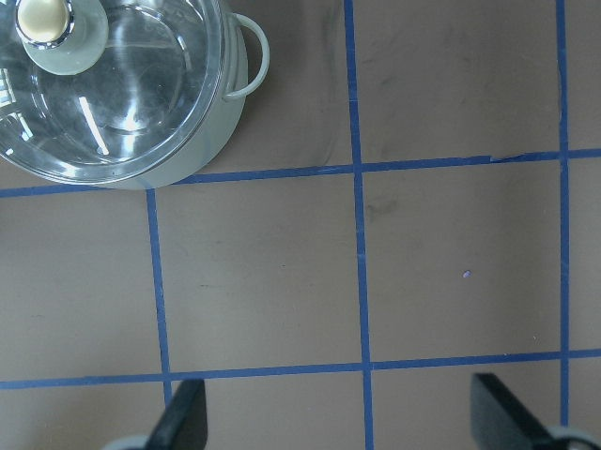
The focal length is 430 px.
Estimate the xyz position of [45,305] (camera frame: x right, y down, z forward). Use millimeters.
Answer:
(-317, 101, 526)

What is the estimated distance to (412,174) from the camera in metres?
0.501

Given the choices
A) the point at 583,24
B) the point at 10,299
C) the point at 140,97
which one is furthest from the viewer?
the point at 10,299

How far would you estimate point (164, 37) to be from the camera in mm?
427

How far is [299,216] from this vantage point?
508mm

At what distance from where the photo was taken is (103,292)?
0.523 meters

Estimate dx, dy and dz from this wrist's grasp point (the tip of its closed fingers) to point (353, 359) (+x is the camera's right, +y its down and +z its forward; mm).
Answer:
(46, 106, 365)

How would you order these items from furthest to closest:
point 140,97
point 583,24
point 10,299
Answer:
point 10,299, point 583,24, point 140,97

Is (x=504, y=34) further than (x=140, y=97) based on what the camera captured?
Yes

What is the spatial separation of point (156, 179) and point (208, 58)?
125mm

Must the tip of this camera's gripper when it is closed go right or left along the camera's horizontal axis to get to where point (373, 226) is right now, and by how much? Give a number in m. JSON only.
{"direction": "right", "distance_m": 0.068}

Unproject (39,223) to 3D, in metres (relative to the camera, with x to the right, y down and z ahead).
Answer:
(-0.318, 0.002, 0.516)

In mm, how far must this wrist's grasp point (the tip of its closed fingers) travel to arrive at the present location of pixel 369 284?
361

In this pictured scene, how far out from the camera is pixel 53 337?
53.0cm

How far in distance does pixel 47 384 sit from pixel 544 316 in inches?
24.08

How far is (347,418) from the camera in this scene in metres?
0.532

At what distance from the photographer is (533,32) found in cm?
48.1

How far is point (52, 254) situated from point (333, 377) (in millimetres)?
370

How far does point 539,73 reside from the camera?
1.594 ft

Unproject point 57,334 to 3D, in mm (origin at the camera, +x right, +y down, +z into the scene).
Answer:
(-304, 138, 529)

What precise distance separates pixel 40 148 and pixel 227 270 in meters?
0.230

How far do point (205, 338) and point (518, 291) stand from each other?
0.379 metres

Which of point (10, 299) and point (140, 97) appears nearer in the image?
point (140, 97)

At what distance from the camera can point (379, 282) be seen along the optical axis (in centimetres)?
51.4

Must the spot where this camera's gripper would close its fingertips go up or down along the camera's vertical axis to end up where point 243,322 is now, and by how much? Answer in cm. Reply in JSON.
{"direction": "down", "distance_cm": 6.1}

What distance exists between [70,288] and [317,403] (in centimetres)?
33.1

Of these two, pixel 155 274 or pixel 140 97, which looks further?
pixel 155 274
